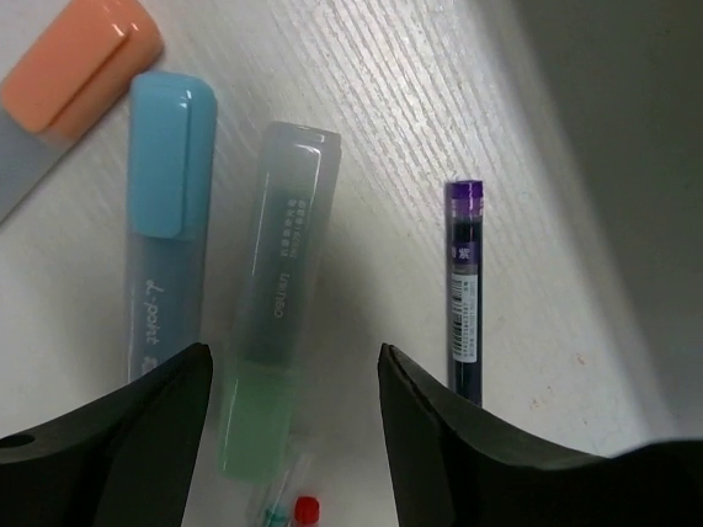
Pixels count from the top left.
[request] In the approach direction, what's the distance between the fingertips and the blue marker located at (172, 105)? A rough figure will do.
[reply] 4cm
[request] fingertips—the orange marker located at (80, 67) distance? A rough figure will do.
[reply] 10cm
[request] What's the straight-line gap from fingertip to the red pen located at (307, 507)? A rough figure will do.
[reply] 7cm
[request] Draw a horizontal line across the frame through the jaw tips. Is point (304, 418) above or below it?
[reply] below
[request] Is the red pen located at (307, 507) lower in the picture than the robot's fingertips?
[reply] yes
